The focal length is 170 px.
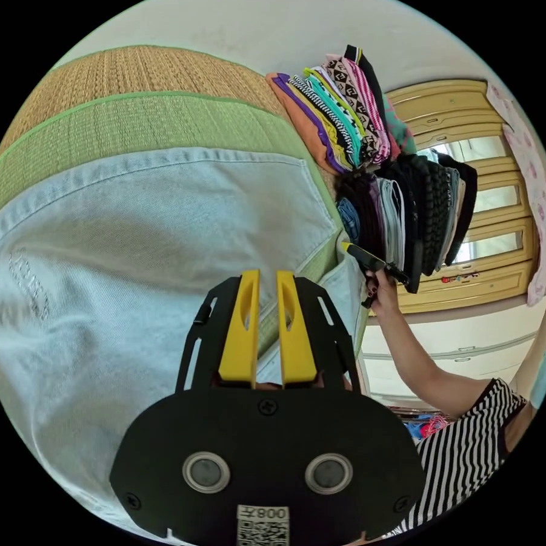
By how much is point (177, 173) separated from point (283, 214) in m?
0.181

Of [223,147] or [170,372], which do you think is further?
[223,147]

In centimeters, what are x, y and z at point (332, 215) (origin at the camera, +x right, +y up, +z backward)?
(16.8, 16.3, -45.5)

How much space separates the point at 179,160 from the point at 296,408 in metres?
0.239

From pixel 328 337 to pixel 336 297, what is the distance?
32.6 centimetres

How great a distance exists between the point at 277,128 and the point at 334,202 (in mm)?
279

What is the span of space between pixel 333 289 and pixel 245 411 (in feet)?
1.177

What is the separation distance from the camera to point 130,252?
0.116 meters

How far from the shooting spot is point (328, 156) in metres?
0.423

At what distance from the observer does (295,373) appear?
0.202 ft

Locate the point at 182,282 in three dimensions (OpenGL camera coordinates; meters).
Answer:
(-0.085, -0.008, -0.149)

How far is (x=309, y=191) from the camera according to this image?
372mm

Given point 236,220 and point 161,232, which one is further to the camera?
point 236,220

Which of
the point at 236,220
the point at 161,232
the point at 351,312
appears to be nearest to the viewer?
the point at 161,232

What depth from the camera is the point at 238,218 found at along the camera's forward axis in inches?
8.33

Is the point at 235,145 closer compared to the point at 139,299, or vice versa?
the point at 139,299

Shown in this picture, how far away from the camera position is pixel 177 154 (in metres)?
0.156

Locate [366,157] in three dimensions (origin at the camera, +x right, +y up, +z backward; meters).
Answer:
(0.297, 0.369, -0.427)

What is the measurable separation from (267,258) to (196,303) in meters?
0.119

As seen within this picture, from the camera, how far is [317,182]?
0.421 metres

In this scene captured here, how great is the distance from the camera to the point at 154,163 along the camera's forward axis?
0.135m

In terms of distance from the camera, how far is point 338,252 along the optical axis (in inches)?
16.66

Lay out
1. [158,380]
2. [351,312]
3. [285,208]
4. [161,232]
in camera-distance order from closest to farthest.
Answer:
1. [158,380]
2. [161,232]
3. [285,208]
4. [351,312]
